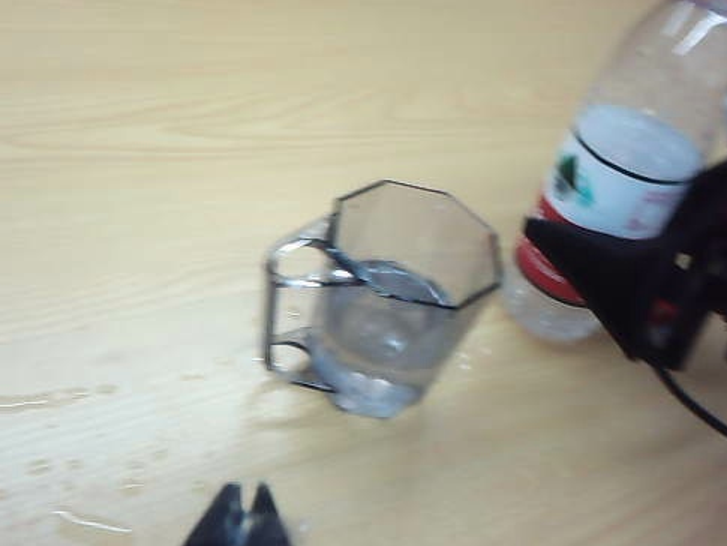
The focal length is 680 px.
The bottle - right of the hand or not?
Yes
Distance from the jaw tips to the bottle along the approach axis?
Approx. 251 mm
